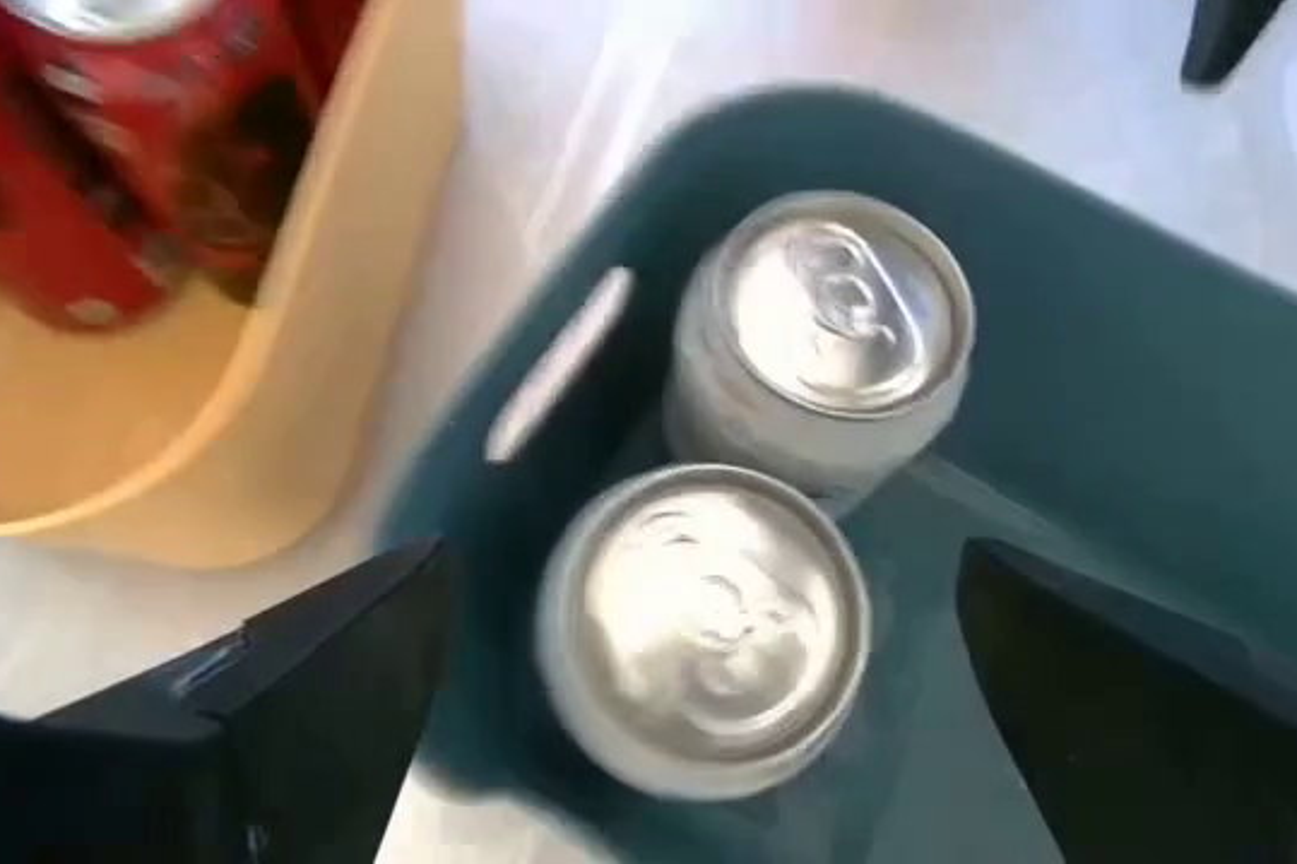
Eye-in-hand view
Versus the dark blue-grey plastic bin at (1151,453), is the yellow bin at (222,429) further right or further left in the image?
left
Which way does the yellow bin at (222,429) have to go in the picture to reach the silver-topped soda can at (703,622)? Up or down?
down
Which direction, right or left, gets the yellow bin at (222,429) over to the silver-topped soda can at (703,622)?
right
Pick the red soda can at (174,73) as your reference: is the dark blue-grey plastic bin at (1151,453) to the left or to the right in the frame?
right
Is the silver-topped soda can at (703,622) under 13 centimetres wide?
yes
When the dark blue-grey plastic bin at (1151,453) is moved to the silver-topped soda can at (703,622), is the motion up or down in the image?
down
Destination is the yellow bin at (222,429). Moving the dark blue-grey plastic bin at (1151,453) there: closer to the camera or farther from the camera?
closer
